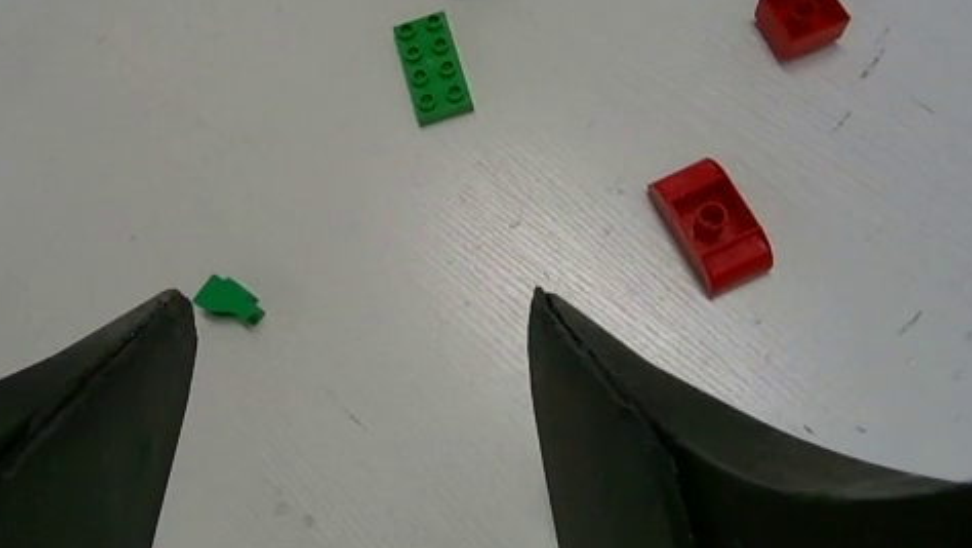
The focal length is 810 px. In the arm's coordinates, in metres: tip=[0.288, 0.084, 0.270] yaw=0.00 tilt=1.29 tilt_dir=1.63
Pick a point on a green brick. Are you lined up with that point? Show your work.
Green brick: at (431, 66)
Where the gripper would land if lowered straight down: (484, 460)
Error right in the image ≈ -0.022 m
Error up in the image ≈ 0.212 m
Image right, in the arm's axes = (cos(yaw), sin(yaw)) = (cos(0.00), sin(0.00)) = (1.000, 0.000)
Image up, in the arm's axes = (-sin(yaw), cos(yaw)) = (0.000, 1.000)
Move = error right * image right + error up * image up = -0.022 * (1.000, 0.000) + 0.212 * (0.000, 1.000) = (-0.022, 0.212) m
Target = tip + move = (0.288, 0.084) + (-0.022, 0.212) = (0.266, 0.296) m
Distance to move = sqrt((-0.022)^2 + 0.212^2) = 0.213 m
Lined up (within 0.02 m)? 0.213 >= 0.02, so no
